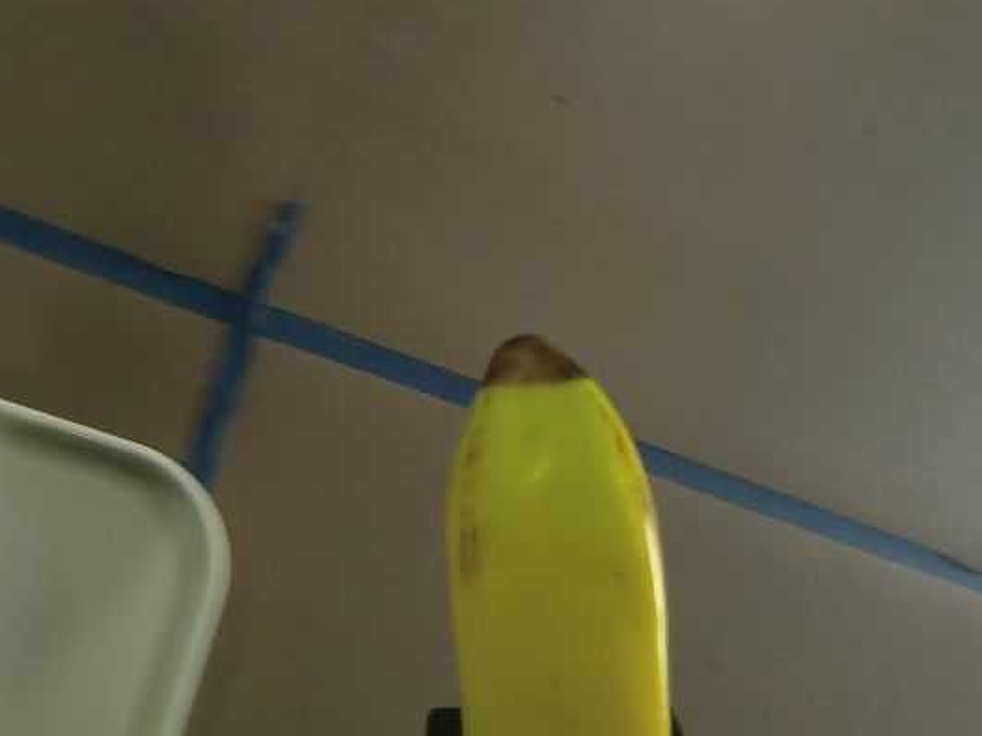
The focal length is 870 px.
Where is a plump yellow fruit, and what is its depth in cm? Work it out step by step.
Location: (550, 522)
Opposite edges: (448, 545), (656, 531)
Apparent size = √((656 − 448)² + (545 − 531)²) = 208 px
Actual size ≈ 3.0 cm
Depth = focal length × actual size / apparent size = 870 × 3.0 / 208 = 12.5 cm
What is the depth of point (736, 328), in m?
0.34
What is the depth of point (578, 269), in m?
0.32
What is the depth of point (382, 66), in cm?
29.3
